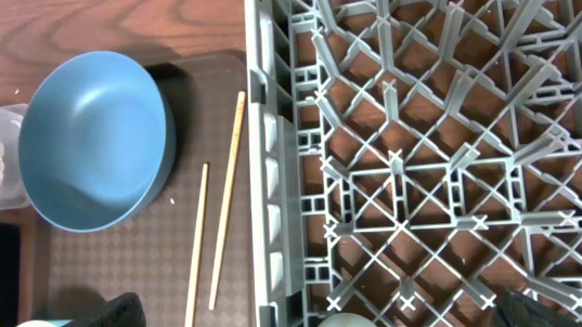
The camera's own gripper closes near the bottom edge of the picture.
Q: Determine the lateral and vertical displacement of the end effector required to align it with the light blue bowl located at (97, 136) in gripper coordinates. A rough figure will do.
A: In the gripper's frame, pointing the fingers straight at the light blue bowl located at (97, 136) calls for a shift of 11in to the left and 2in down.
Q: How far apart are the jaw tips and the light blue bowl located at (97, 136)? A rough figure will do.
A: The fingertips are 18in from the light blue bowl located at (97, 136).
